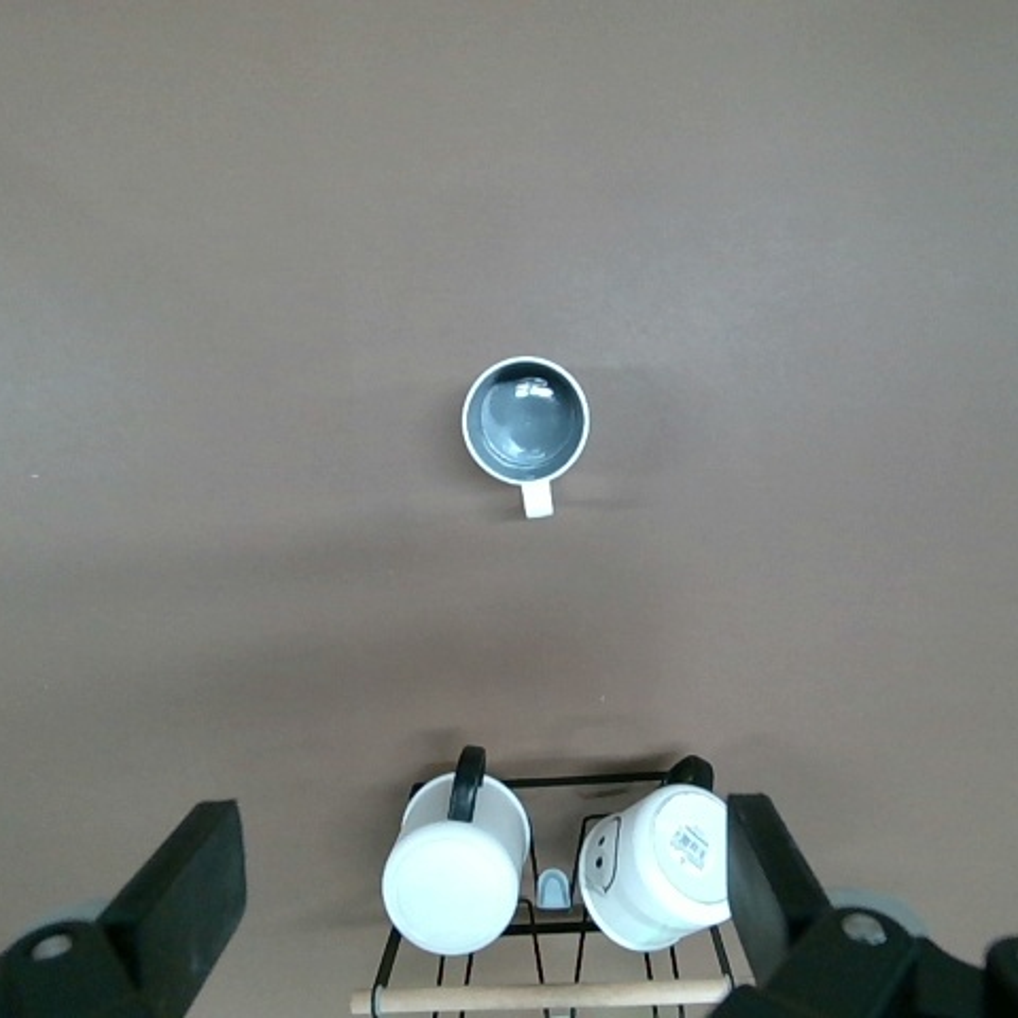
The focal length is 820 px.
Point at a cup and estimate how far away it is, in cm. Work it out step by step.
Pixel: (527, 414)
Opposite edges: (465, 404), (578, 457)
Apparent size = sqrt((578 - 465)**2 + (457 - 404)**2) = 125 px
Real size ~ 8.9 cm
Distance = focal length * real size / apparent size = 820 * 8.9 / 125 = 58.4 cm
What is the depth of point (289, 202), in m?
0.60
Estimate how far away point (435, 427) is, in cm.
62.2
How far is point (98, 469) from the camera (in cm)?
63.1
